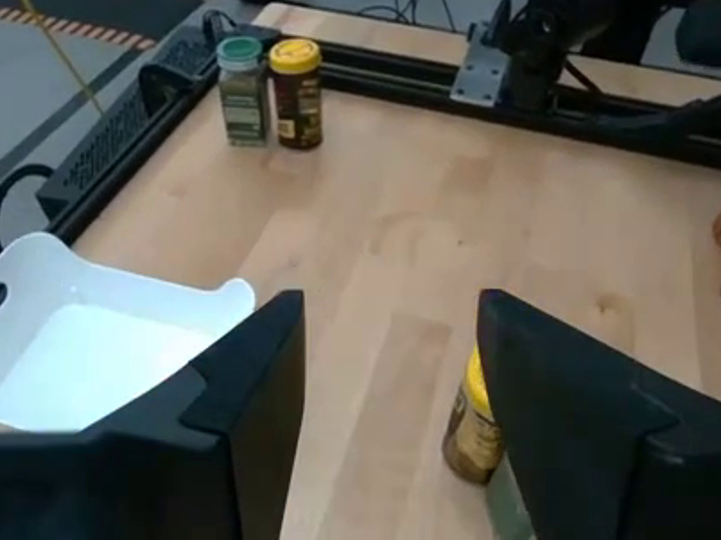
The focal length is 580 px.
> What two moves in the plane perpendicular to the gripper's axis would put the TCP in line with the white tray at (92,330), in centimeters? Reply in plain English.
To line the gripper up with the white tray at (92,330) in its own frame, it should move 20.6 centimeters left and 18.5 centimeters down.
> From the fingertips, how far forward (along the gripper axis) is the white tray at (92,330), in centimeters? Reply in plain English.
The white tray at (92,330) lies ahead of the gripper tips, along the gripper axis, by 31.0 centimeters.
